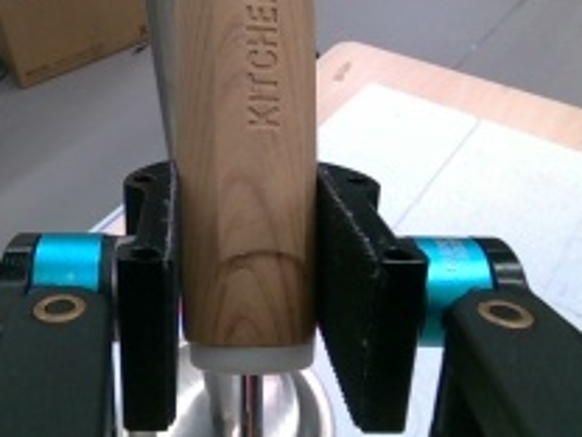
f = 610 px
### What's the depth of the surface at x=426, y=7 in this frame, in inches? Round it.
86

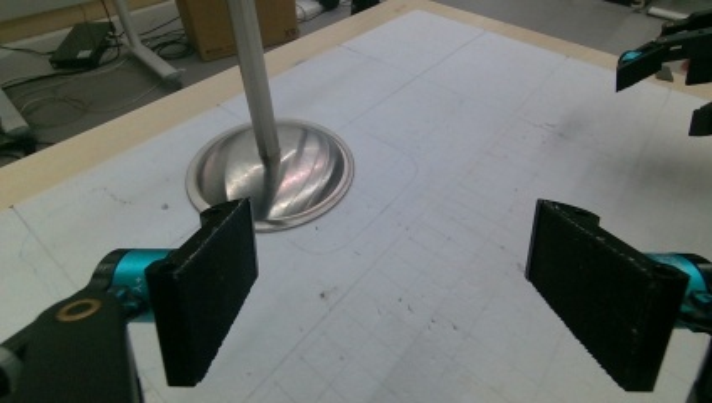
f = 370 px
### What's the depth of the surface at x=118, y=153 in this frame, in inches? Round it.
14

